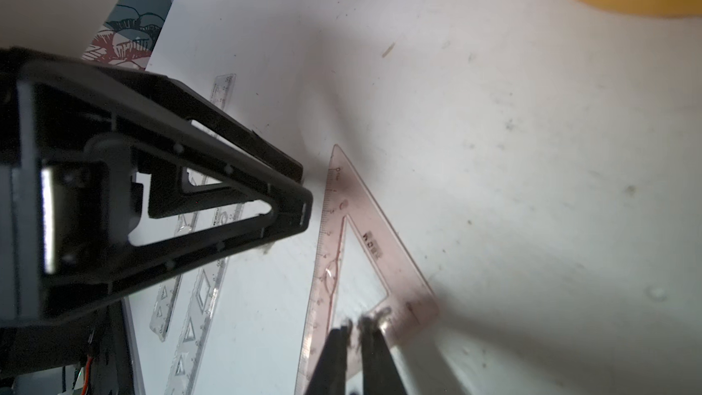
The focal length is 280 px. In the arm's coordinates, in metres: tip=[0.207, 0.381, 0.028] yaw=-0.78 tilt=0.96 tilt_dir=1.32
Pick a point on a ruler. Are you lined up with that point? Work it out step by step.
Ruler: at (351, 210)
Where the gripper would land if lowered vertically: (381, 333)
Error right in the picture ~ -0.013 m
Error up in the picture ~ 0.047 m
Picture right, in the arm's axes = (cos(yaw), sin(yaw)) = (cos(-0.78), sin(-0.78)) = (0.711, -0.703)
Picture up, in the arm's axes = (-sin(yaw), cos(yaw)) = (0.703, 0.711)
Move = error right * picture right + error up * picture up = -0.013 * (0.711, -0.703) + 0.047 * (0.703, 0.711) = (0.024, 0.043) m
New position = tip + move = (0.207, 0.381) + (0.024, 0.043) = (0.231, 0.424) m
Length of the move = sqrt(0.024**2 + 0.043**2) = 0.049 m
Lined up (within 0.02 m)? 0.049 >= 0.02, so no
